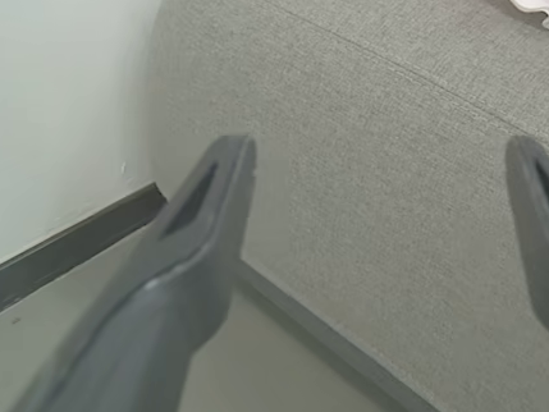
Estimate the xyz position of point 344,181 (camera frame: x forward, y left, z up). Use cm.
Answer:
(41.0, -4.7, 1.6)

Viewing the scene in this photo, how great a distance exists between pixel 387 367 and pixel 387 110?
7.94 inches

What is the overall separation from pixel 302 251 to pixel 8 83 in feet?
0.870

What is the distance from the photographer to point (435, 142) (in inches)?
14.18

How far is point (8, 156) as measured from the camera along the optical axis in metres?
0.550

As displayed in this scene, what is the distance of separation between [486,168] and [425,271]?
0.085m

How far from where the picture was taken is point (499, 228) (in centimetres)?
34.7

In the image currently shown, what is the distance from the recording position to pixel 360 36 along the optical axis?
390 millimetres

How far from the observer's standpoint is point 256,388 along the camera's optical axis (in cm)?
58.0

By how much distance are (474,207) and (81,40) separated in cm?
35.9

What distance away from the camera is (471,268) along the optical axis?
36.8 cm

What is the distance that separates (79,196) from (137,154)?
68 mm

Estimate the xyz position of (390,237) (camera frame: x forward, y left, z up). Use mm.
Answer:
(402, -76, -20)

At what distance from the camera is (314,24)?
406 millimetres

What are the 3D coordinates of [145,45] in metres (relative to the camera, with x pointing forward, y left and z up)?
(0.582, 0.117, 0.148)

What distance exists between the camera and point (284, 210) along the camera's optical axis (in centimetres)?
46.7

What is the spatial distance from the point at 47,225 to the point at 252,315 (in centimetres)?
21.1

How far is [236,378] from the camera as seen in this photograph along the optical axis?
23.11 inches

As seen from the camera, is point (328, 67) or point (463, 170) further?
point (328, 67)
